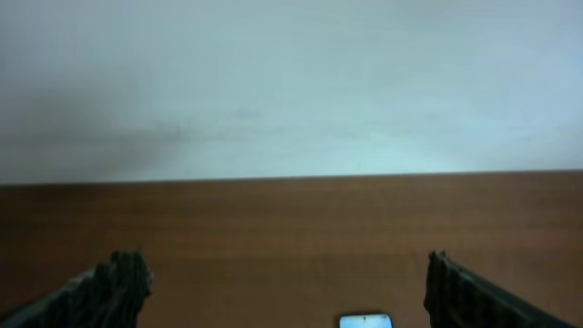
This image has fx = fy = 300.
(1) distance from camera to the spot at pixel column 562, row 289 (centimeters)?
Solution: 44.2 centimeters
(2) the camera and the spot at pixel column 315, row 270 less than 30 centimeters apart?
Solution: no
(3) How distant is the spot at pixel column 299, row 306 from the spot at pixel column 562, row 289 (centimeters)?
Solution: 39.7 centimeters
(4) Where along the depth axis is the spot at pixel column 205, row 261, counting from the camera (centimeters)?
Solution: 47.6 centimeters
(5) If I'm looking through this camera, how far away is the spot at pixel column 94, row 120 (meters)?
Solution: 0.439 meters
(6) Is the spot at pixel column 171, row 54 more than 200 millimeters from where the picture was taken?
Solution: yes
